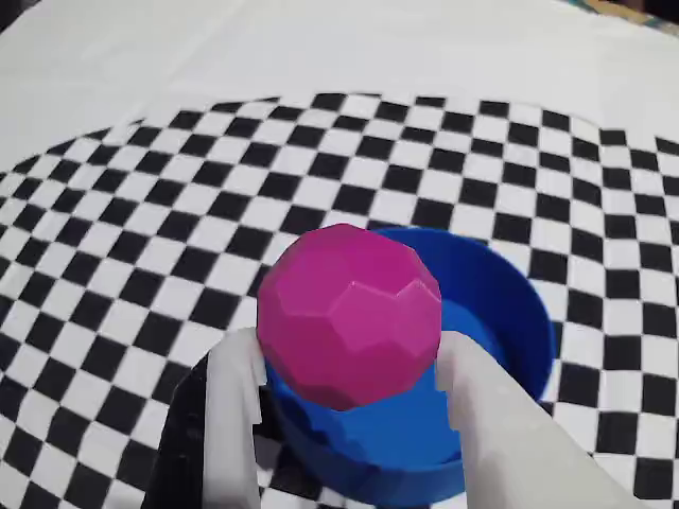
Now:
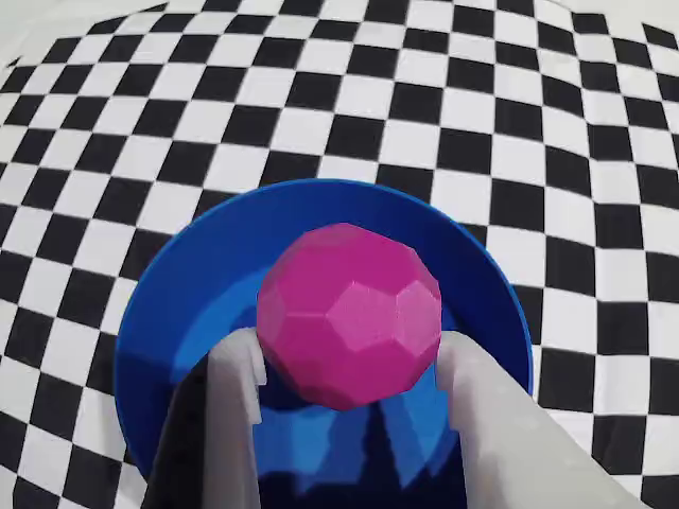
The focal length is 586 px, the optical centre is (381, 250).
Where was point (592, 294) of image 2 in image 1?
[599, 328]
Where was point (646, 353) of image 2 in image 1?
[639, 370]
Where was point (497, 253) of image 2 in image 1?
hidden
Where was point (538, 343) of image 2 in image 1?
[558, 357]
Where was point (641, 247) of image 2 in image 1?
[638, 297]
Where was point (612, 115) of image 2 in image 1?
[624, 207]
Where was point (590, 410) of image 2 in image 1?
[596, 406]
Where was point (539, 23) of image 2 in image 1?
[573, 138]
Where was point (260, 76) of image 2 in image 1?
[360, 164]
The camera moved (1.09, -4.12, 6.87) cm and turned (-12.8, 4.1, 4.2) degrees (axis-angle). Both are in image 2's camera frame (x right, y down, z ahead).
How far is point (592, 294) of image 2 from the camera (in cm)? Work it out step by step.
In image 1: (599, 328)
Lens distortion: too large to triangulate
Depth by eye ≈ 18.2 cm
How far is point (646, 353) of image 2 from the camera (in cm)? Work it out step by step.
In image 1: (639, 370)
Lens distortion: too large to triangulate
Depth by eye ≈ 17.1 cm
